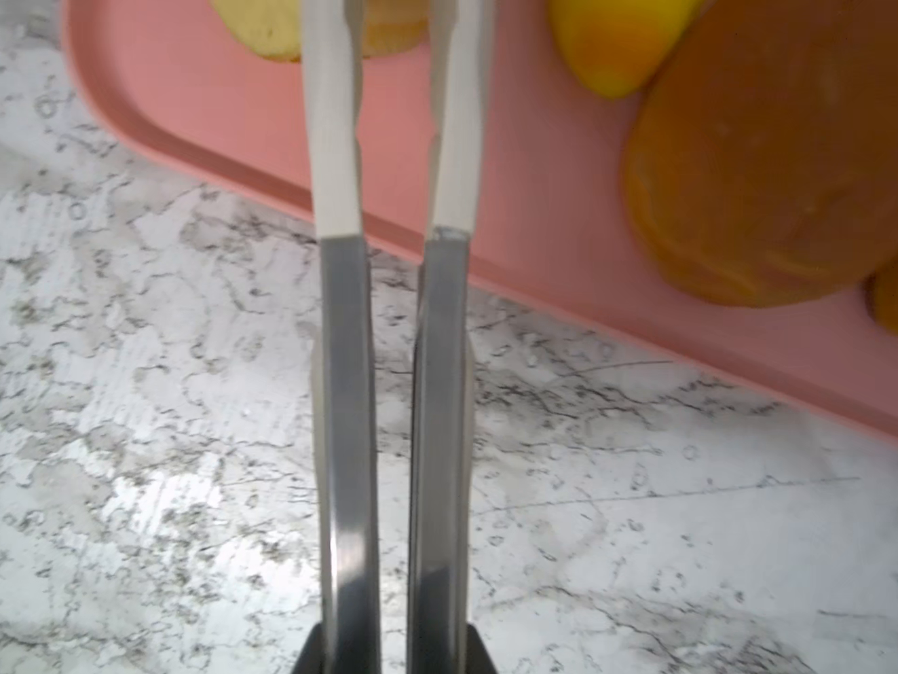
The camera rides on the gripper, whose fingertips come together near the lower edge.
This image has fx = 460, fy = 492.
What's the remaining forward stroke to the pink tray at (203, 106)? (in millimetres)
114 mm.

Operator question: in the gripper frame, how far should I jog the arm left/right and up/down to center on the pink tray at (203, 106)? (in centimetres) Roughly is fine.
Left 6 cm, then up 10 cm.

